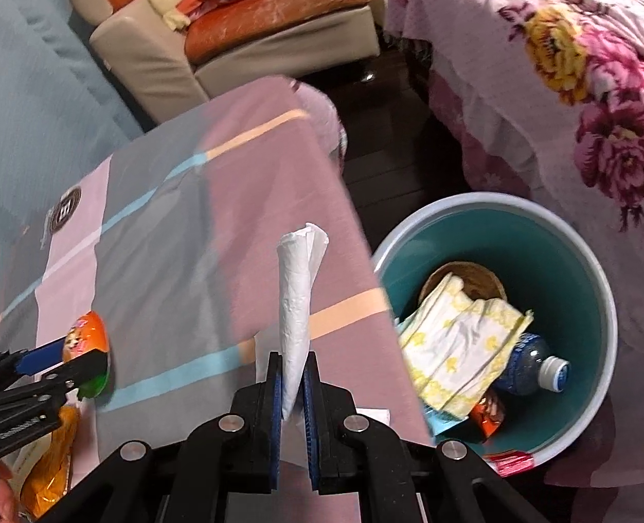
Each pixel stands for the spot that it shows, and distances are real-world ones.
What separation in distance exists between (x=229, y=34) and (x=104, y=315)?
3.159 feet

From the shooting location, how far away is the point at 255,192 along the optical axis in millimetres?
253

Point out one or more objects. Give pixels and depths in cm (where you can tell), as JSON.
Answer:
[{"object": "white tissue", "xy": [296, 302], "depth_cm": 10.8}, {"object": "flowered bedspread", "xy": [604, 106]}, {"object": "bottle", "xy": [533, 369], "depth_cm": 23.8}, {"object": "bin", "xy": [600, 312]}, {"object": "yellow-patterned wrapper", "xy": [461, 343], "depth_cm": 28.3}]

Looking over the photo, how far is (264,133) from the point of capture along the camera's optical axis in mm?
290

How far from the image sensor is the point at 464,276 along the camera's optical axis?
0.330 m

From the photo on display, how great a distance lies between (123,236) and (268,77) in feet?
0.865

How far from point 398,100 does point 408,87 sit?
0.093 m

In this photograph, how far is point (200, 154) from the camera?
302mm

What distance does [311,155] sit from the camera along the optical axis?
25.9 centimetres

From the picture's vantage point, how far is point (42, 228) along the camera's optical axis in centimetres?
37.0

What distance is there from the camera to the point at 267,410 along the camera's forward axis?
0.272ft

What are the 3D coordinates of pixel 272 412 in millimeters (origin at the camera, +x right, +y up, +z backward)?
(-14, -43, -82)

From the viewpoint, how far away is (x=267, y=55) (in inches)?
34.87

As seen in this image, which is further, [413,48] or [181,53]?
[181,53]

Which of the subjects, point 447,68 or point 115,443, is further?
point 447,68

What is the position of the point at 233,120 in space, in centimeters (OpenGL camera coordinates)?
(-9.5, 16.0, -31.9)

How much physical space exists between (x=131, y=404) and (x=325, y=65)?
1134 millimetres

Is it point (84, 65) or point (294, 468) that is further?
point (84, 65)
